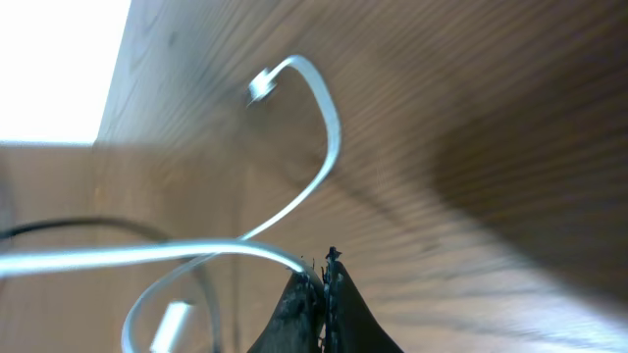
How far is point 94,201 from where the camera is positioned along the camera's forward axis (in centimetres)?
86.9

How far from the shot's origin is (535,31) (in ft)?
0.336

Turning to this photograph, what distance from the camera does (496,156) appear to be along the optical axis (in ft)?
0.370

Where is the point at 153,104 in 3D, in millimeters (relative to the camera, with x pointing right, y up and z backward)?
(-215, 96, -432)

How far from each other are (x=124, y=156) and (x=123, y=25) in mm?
234

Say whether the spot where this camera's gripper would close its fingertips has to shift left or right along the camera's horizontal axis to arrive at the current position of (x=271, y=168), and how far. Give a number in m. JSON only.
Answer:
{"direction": "left", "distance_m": 0.027}

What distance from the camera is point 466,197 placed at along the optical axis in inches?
4.78

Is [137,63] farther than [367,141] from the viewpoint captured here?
Yes

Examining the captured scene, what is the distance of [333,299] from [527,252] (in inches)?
3.02

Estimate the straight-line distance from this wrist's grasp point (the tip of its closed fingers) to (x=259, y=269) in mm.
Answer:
152

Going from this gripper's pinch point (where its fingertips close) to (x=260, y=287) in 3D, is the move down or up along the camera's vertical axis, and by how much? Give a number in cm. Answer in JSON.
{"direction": "down", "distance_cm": 5.0}

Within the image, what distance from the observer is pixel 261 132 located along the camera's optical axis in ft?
0.750

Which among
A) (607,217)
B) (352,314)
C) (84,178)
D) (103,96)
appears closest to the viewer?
(352,314)

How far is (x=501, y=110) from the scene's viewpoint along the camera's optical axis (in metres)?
0.111

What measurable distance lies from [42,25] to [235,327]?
1.938ft

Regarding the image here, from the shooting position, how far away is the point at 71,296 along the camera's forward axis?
771 mm

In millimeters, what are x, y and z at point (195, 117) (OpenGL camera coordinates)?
(-116, 58, -321)

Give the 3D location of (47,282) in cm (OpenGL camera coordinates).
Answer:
(-63.0, -25.8, -75.4)

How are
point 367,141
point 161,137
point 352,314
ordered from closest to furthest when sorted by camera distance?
point 352,314 → point 367,141 → point 161,137

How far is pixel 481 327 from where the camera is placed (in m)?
0.119

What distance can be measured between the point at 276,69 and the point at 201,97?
0.418 ft

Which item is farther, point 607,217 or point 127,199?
point 127,199

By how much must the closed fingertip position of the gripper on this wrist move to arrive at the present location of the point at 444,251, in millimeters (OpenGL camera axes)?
(54, 4, -34)

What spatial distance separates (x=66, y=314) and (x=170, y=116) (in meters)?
0.689

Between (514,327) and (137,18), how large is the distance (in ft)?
1.912

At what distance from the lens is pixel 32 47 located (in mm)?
557

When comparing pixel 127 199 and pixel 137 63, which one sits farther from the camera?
pixel 127 199
